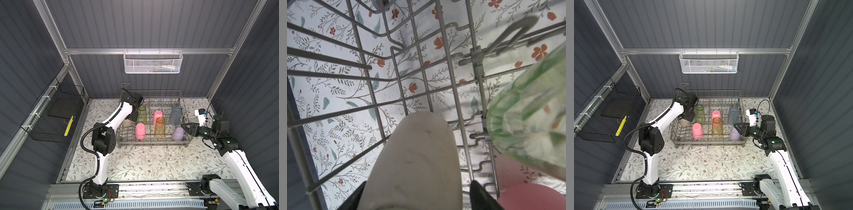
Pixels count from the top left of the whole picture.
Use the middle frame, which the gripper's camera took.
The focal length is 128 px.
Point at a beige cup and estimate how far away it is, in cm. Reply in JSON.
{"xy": [415, 151], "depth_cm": 8.4}
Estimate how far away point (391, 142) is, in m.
0.10
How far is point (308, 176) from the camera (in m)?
0.08
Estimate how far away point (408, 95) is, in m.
0.22
